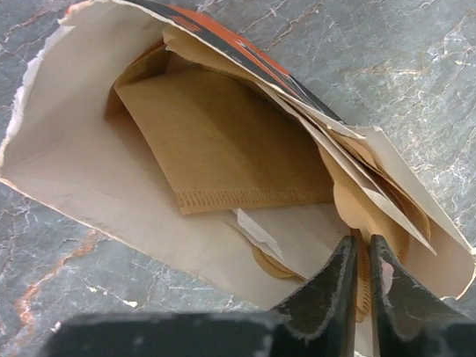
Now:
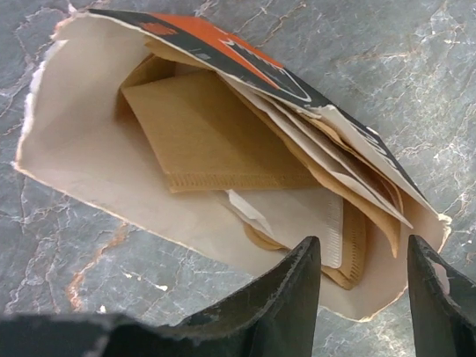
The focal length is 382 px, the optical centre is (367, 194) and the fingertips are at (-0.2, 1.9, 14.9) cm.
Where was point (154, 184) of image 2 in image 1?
[157, 199]
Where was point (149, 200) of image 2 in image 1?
[152, 219]
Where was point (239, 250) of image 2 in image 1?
[251, 278]
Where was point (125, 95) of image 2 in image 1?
[119, 94]
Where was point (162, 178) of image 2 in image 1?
[167, 193]
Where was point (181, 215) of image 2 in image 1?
[188, 238]
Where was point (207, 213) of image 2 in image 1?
[214, 235]
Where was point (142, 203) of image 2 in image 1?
[144, 223]
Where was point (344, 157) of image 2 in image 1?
[373, 178]
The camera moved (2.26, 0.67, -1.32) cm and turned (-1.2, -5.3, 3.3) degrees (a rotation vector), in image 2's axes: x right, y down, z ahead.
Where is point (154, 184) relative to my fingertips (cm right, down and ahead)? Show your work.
In image 1: (157, 199)
Lens distortion: small
Without the rotation = (157, 199) rotated by (1.2, 5.3, -3.3) degrees = (201, 202)
Disparity in x = 201 - 154 = 47 px
Pixels from centre = 201 - 367 = -166 px
Depth = (focal length · move right - pixels from centre · move ahead) / disparity = (382 · 2.26 - (-166) · (-1.32)) / 47 = (863.32 - 219.12) / 47 = 644.2 / 47 = 13.7 cm
Right of the camera = (x - centre x) · depth / focal length = (154 - 367) · 13.7 / 382 = -7.6 cm
Down from the camera = (y - centre y) · depth / focal length = (184 - 194) · 13.7 / 382 = -0.4 cm
From the fingertips = (right, down, depth) - fingertips = (-7.6, -0.4, 13.7) - (-0.2, 1.9, 14.9) = (-7.4, -2.3, -1.2) cm
Between the fingers? no
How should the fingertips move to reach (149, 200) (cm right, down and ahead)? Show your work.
In image 1: (152, 219)
Lens distortion: small
Without the rotation = (152, 219) rotated by (1.2, 5.3, -3.3) degrees = (198, 221)
Disparity in x = 198 - 149 = 49 px
Pixels from centre = 198 - 367 = -169 px
Depth = (focal length · move right - pixels from centre · move ahead) / disparity = (382 · 2.26 - (-169) · (-1.32)) / 49 = (863.32 - 223.08) / 49 = 640.24 / 49 = 13.1 cm
Right of the camera = (x - centre x) · depth / focal length = (149 - 367) · 13.1 / 382 = -7.5 cm
Down from the camera = (y - centre y) · depth / focal length = (200 - 194) · 13.1 / 382 = 0.2 cm
From the fingertips = (right, down, depth) - fingertips = (-7.5, 0.2, 13.1) - (-0.2, 1.9, 14.9) = (-7.3, -1.7, -1.8) cm
Between the fingers? no
